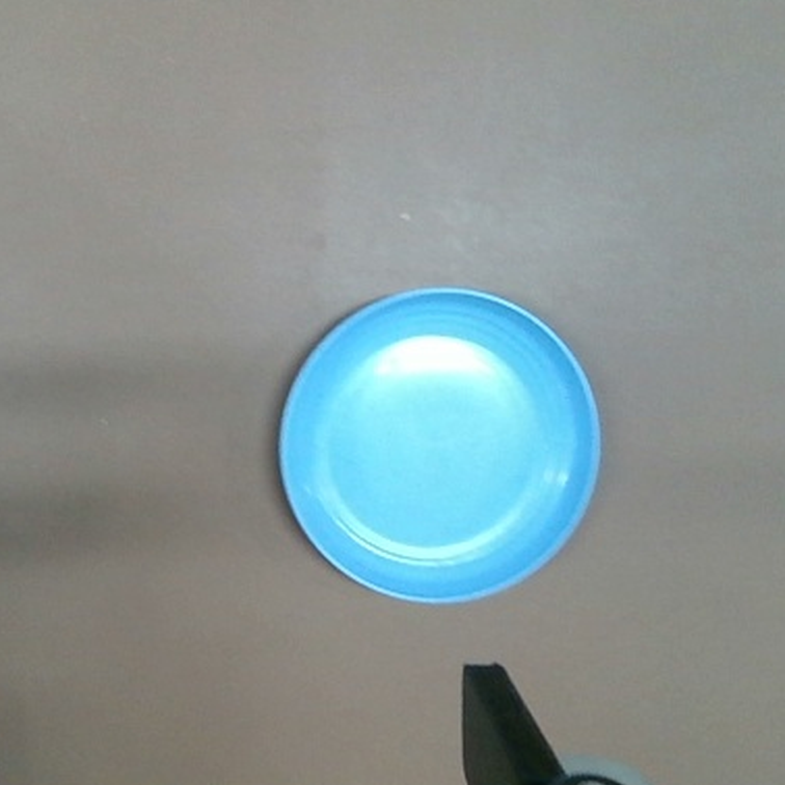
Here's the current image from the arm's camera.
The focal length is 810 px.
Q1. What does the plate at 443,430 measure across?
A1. 7.8 inches

